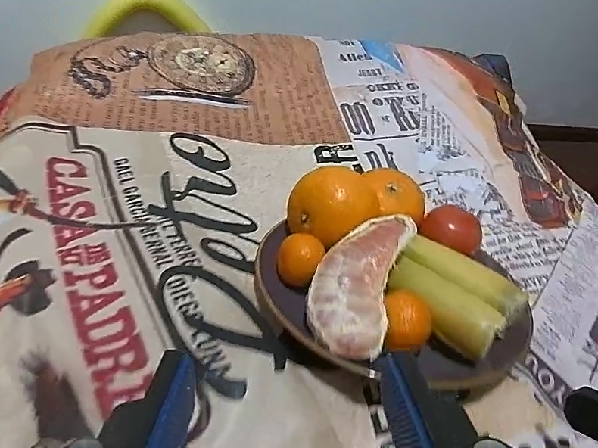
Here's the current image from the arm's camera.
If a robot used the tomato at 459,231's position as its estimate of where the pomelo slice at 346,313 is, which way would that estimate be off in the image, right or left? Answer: Right.
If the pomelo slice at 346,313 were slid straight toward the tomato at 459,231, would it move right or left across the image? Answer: Right.
